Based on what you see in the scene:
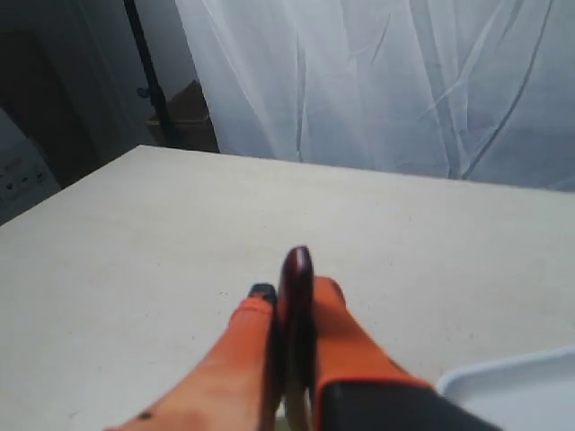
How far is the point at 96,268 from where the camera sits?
50.2 centimetres

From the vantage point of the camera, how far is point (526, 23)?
1.668 ft

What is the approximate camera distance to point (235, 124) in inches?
32.26

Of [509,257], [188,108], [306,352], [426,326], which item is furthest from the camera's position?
[188,108]

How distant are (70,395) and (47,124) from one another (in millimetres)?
1293

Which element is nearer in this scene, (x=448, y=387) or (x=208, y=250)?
(x=448, y=387)

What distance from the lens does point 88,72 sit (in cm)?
140.5

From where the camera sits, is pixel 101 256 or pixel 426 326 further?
pixel 101 256

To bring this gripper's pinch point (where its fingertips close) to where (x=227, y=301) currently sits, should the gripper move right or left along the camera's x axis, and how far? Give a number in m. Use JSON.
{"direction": "left", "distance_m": 0.056}

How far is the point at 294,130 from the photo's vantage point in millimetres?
764

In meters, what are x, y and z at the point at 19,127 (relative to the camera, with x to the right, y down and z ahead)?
(-0.790, -0.205, 1.323)

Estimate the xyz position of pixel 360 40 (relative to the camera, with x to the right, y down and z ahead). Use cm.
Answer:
(10.5, -22.1, 62.9)

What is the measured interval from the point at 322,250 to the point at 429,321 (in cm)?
13.4

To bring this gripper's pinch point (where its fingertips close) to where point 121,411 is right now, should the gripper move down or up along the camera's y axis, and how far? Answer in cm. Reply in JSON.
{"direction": "down", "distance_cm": 12.7}

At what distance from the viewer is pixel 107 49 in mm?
1310

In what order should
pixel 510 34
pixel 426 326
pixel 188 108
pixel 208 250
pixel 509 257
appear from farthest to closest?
1. pixel 188 108
2. pixel 510 34
3. pixel 208 250
4. pixel 509 257
5. pixel 426 326

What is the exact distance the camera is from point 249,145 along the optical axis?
82.9cm

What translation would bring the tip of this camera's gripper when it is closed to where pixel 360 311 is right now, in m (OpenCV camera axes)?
(0.061, 0.063, 0.255)

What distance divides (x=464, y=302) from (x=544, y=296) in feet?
0.193

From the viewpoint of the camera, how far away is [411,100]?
635mm

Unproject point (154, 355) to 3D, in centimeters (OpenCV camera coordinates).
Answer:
(-11.0, 13.3, 37.5)

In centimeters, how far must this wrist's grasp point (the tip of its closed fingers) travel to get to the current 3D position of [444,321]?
26.8

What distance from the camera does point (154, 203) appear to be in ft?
2.015

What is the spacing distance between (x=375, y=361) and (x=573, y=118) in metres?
0.572

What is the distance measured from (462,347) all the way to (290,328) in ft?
0.909

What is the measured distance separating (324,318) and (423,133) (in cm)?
60.1

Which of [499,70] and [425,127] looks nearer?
[499,70]
